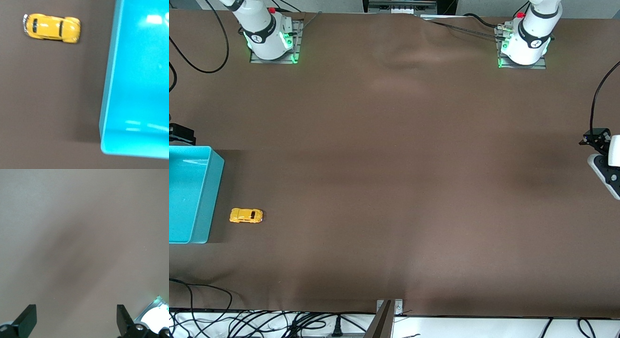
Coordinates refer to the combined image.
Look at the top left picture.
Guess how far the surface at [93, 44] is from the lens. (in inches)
18.5 inches
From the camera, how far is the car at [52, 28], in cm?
42.9 centimetres
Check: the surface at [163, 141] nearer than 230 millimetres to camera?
no
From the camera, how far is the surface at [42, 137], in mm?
497 millimetres
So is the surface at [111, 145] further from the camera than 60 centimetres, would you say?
no
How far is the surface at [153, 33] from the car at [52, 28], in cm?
20.6 centimetres
